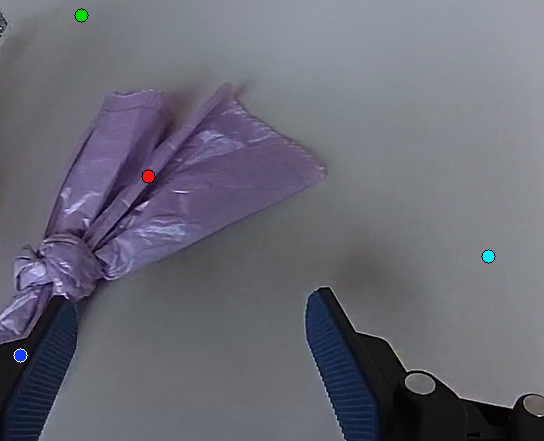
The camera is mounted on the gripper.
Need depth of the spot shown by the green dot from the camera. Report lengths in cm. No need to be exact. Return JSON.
{"estimate_cm": 25}
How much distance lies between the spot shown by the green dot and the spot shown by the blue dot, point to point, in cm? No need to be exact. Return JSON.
{"estimate_cm": 26}
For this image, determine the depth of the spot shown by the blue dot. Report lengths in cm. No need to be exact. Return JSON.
{"estimate_cm": 8}
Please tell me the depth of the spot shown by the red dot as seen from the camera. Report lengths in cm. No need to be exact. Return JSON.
{"estimate_cm": 16}
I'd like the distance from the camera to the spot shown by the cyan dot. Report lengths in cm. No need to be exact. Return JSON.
{"estimate_cm": 15}
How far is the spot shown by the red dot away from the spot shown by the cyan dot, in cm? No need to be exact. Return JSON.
{"estimate_cm": 14}
